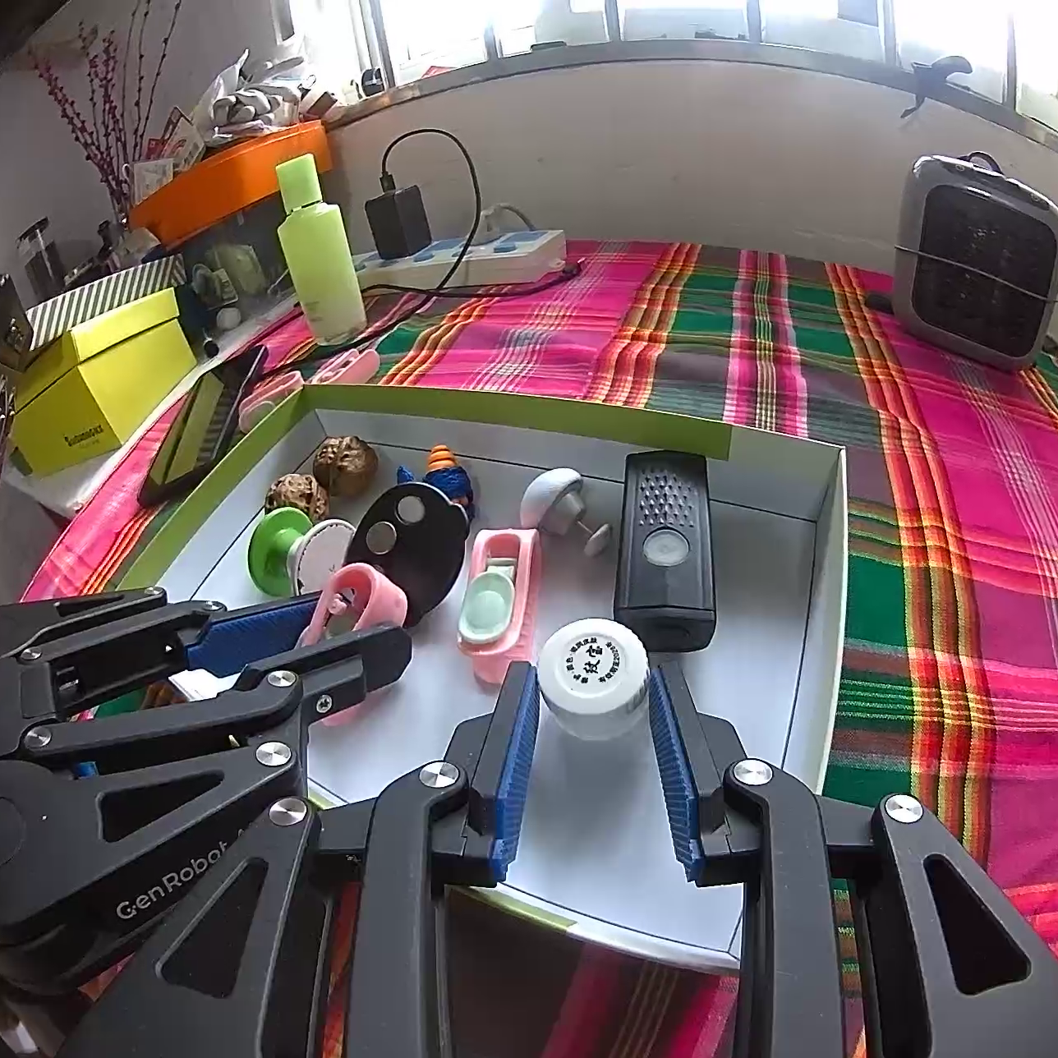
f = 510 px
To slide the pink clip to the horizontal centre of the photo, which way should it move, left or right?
right

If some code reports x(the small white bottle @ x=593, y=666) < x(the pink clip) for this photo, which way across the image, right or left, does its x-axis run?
left

